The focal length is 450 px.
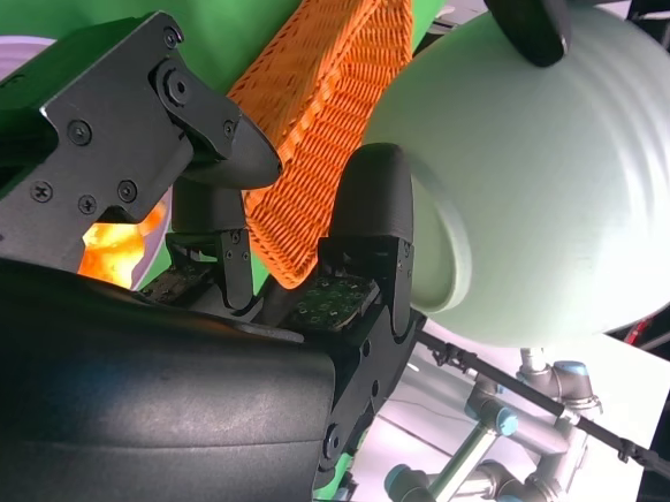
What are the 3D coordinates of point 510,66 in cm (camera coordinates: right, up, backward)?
(8.1, 8.6, -20.6)

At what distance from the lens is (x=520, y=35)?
7.84 inches

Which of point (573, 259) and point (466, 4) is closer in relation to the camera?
point (573, 259)

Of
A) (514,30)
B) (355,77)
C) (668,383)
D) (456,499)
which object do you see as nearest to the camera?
(514,30)

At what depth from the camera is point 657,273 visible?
214 millimetres

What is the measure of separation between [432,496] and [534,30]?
1.373 metres

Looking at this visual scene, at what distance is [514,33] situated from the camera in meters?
0.202

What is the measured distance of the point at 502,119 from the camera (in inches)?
7.96

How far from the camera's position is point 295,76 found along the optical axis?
1.161ft

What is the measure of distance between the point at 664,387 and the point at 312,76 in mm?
1954

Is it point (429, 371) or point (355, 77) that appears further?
point (429, 371)

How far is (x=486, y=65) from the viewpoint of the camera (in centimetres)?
21.4

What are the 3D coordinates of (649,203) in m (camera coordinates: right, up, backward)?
(0.136, 0.021, -0.190)

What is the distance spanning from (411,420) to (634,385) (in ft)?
2.833

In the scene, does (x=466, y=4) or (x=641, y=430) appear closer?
(x=641, y=430)

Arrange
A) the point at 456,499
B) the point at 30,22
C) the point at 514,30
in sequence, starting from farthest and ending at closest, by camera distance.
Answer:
the point at 456,499
the point at 30,22
the point at 514,30

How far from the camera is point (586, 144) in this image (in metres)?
0.188

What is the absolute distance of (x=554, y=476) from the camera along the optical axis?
1433 millimetres

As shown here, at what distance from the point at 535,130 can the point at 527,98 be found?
0.016 m

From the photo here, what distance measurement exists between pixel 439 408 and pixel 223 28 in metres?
1.538

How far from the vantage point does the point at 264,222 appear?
452 millimetres

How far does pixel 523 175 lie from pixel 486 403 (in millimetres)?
1327

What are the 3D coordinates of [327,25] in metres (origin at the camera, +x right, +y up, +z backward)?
(-0.006, 0.186, -0.369)
